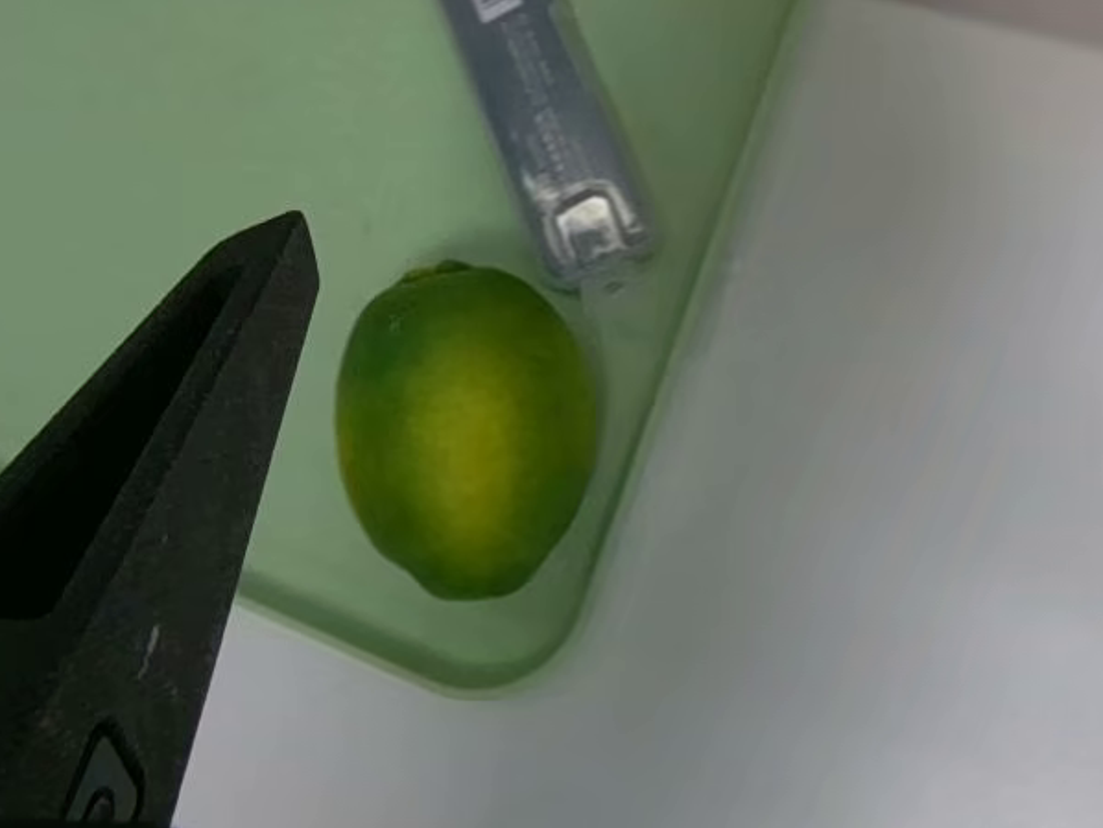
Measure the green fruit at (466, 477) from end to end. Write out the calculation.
Physical size ~ 8.2 cm
Edges: (466, 266), (466, 598)
Size in pixels = 598 - 266 = 332 px
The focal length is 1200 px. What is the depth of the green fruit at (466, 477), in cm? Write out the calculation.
Depth = focal length * physical size / size in pixels = 1200 * 8.2 / 332 = 29.6 cm
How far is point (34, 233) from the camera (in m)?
0.39
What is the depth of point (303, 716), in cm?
34.4
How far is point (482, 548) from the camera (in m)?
0.29
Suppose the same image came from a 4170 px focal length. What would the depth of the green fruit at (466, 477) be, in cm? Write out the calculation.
Depth = focal length * physical size / size in pixels = 4170 * 8.2 / 332 = 103.0 cm
